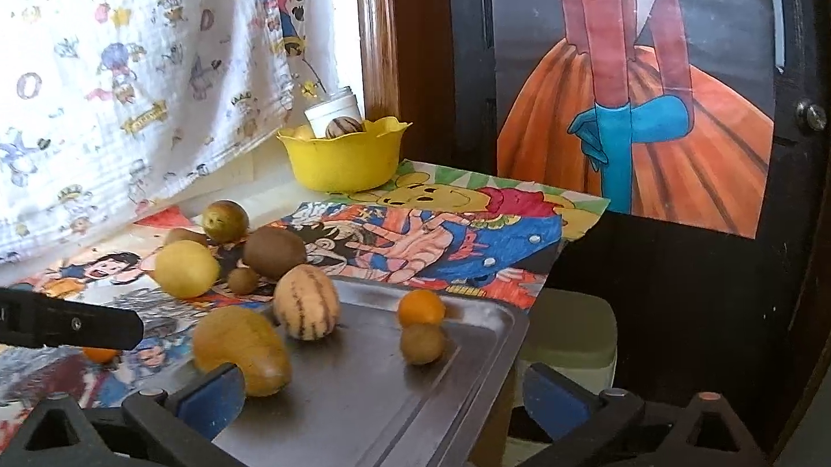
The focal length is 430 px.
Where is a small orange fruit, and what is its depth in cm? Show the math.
Position in the image: (422, 306)
Endpoints: (398, 308), (444, 306)
Size in pixels = sqrt((444 - 398)**2 + (308 - 306)**2) = 46 px
Real size ~ 3.2 cm
Depth = focal length * real size / size in pixels = 430 * 3.2 / 46 = 29.9 cm
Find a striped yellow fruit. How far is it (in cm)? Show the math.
Position in the image: (306, 303)
Endpoints: (285, 274), (329, 333)
Size in pixels = sqrt((329 - 285)**2 + (333 - 274)**2) = 74 px
Real size ~ 5.2 cm
Depth = focal length * real size / size in pixels = 430 * 5.2 / 74 = 30.2 cm
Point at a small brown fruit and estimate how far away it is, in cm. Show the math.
Position in the image: (422, 340)
Endpoints: (400, 344), (445, 344)
Size in pixels = 445 - 400 = 45 px
Real size ~ 2.9 cm
Depth = focal length * real size / size in pixels = 430 * 2.9 / 45 = 27.7 cm
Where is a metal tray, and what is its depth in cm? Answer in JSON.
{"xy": [357, 415], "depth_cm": 23.6}
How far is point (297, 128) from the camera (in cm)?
67.2
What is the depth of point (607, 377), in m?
0.67
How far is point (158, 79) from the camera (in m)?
0.48
